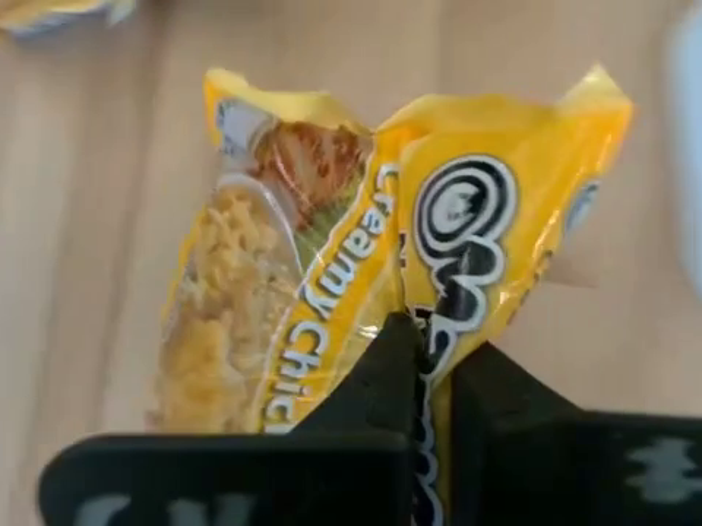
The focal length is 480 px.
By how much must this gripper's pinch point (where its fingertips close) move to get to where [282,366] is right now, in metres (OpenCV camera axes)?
(-0.030, 0.006, 0.008)

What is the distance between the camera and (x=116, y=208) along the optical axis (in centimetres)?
16.2

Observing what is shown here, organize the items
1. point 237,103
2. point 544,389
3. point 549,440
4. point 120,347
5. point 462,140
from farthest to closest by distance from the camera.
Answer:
point 120,347 → point 237,103 → point 462,140 → point 544,389 → point 549,440

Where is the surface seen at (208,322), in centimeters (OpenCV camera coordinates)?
(-3.9, 1.6, 13.1)

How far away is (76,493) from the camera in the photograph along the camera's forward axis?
3.7cm

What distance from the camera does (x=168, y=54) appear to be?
0.166 meters

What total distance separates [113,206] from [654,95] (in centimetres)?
19.9

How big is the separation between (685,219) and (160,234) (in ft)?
0.619

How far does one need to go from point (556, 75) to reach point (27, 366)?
209 millimetres

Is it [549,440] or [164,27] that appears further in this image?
[164,27]

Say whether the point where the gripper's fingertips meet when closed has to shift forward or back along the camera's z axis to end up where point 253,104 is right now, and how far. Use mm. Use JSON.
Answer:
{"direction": "forward", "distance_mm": 26}

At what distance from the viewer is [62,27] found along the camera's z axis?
0.165m

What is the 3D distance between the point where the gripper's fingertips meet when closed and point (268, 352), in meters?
0.036

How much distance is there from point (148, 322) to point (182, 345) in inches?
1.24

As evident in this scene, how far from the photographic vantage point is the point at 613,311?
0.169 m

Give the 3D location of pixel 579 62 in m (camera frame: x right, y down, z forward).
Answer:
(0.085, -0.075, 0.175)

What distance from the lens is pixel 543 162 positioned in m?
0.085

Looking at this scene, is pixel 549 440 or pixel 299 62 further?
pixel 299 62

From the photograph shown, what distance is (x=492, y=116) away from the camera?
0.093 metres

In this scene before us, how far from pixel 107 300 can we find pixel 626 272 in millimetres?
181

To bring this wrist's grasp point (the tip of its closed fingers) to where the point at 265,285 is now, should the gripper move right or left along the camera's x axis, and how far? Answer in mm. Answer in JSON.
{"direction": "left", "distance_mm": 35}

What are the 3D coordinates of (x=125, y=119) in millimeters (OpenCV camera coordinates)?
(-76, -49, 164)

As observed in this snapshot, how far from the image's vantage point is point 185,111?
165mm

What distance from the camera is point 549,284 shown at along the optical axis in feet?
0.553

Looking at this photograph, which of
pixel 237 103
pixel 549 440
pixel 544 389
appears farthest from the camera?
pixel 237 103

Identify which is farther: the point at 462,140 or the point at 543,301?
the point at 543,301

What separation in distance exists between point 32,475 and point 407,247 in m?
0.146
